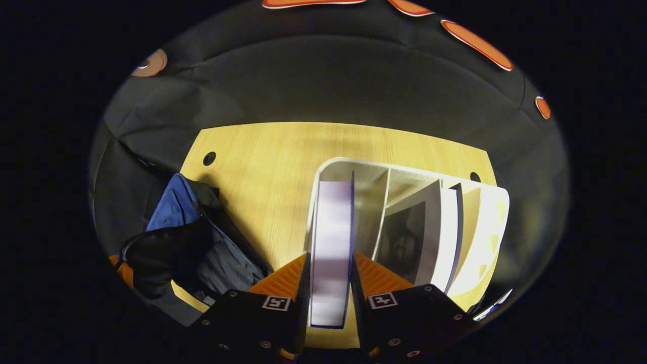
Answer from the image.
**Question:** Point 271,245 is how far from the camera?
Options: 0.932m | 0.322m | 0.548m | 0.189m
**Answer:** 0.322m

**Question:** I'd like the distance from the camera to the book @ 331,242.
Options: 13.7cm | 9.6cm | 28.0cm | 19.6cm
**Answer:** 13.7cm

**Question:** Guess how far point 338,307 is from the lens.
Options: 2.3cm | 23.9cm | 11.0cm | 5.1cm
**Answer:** 11.0cm

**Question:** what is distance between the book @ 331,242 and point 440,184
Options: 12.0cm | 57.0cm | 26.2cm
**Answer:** 12.0cm

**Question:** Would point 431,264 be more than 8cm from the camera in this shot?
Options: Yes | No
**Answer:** Yes

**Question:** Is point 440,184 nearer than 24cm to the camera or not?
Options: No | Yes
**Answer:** Yes

